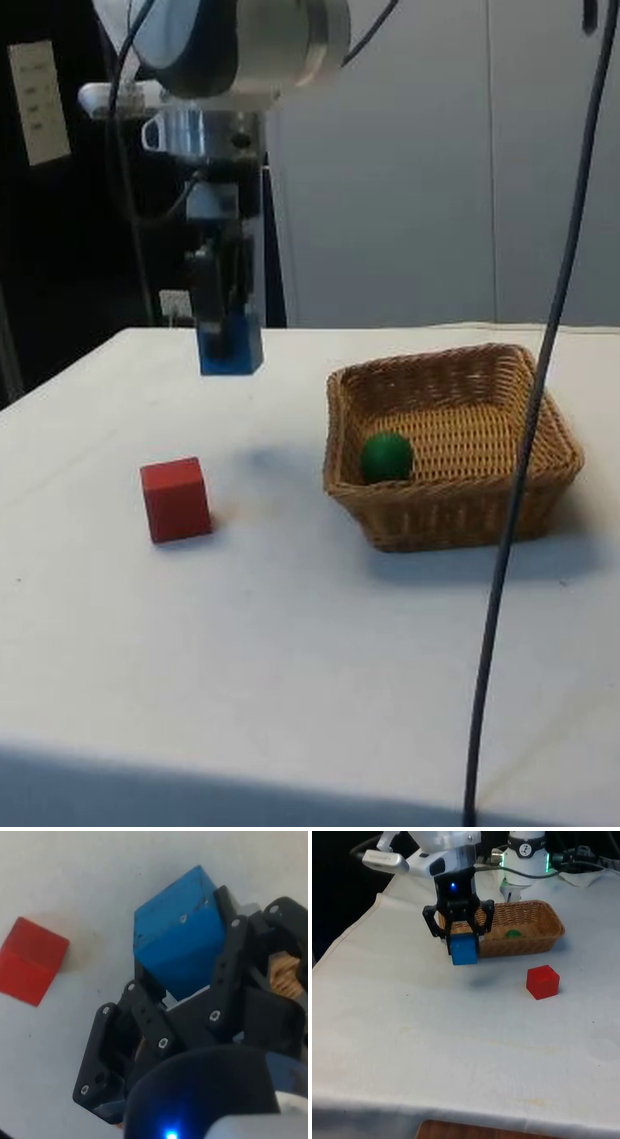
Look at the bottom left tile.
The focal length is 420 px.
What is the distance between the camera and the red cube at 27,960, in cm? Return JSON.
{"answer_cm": 34.3}
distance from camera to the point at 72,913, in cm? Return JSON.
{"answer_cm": 36.7}
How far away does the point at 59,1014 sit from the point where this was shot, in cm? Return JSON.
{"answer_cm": 45.2}
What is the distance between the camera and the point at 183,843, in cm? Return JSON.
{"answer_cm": 32.1}
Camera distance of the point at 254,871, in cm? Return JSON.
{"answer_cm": 33.3}
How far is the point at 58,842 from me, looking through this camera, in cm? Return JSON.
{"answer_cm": 32.6}
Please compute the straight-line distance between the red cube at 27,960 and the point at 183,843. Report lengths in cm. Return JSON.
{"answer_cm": 15.3}
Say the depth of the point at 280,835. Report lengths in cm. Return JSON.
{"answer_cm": 31.4}
